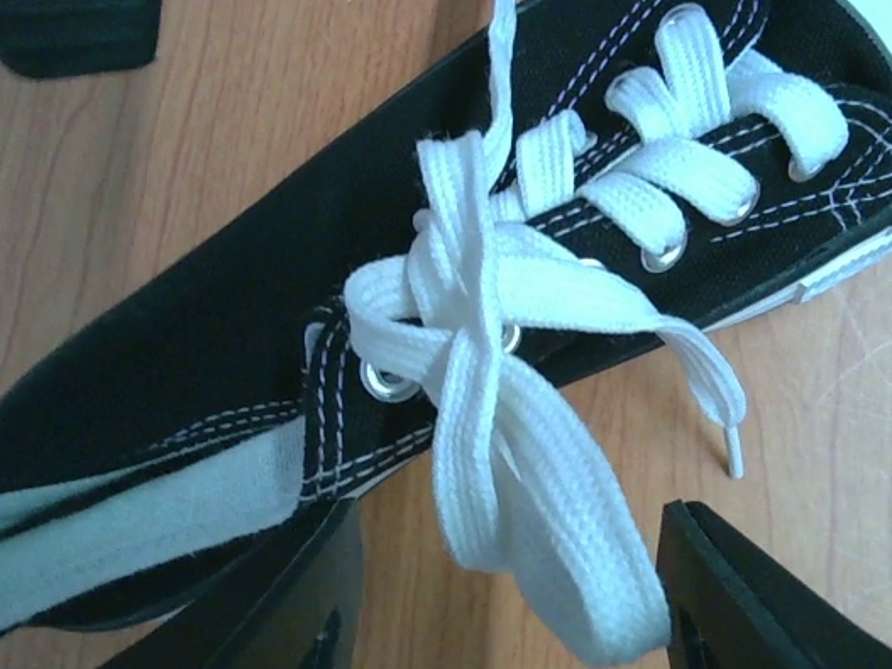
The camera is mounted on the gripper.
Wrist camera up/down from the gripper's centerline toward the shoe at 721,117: Up
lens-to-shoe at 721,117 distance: 4.6 inches
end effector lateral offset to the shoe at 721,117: Right: 1.5 inches
